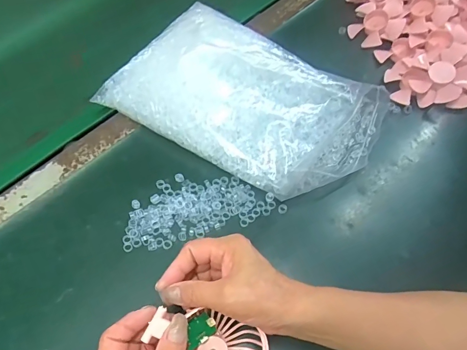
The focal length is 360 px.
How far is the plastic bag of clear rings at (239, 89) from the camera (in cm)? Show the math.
Endpoints: (137, 55), (366, 163)
Actual size: about 29.2 cm
Size in the image = sqrt((366 - 137)^2 + (163 - 55)^2) = 253 px
Distance from the camera = focal length * actual size / size in the image = 360 * 29.2 / 253 = 41.5 cm
